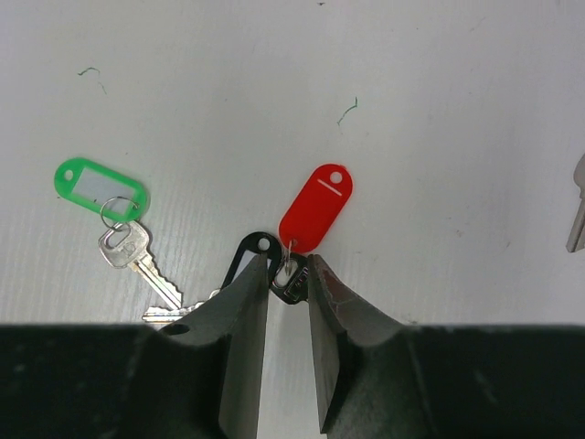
The Euclidean distance from the gripper fingertips to the red-tagged key at pixel <315, 207> is 40mm.
The fingertips would draw even with the green-tagged key at pixel <98, 187> after a forward move of 44mm.
Measured against the claw, the green-tagged key at pixel <98, 187> lies left.
